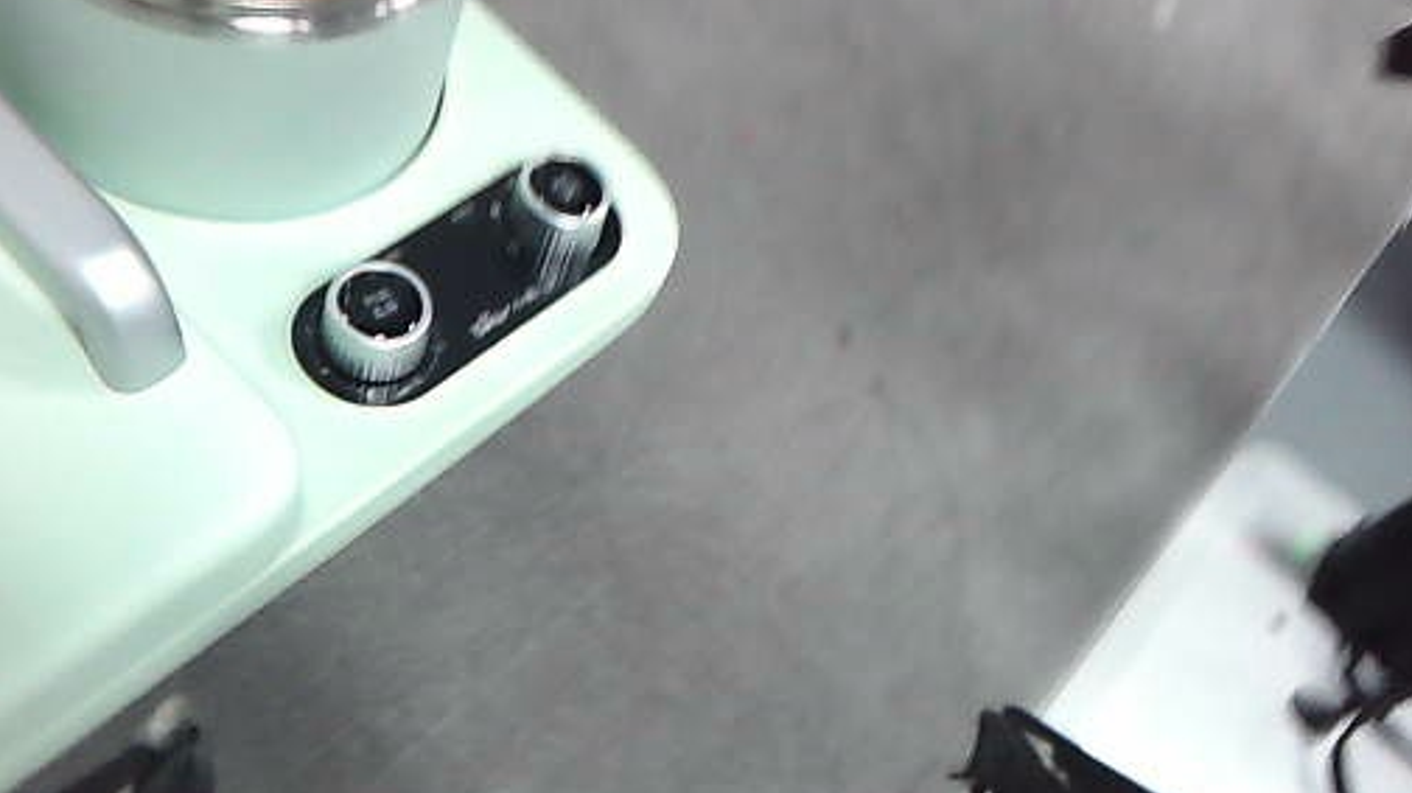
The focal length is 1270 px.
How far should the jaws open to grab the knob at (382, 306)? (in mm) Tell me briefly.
Roughly 33 mm.
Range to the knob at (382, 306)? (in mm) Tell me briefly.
Maybe 394 mm.
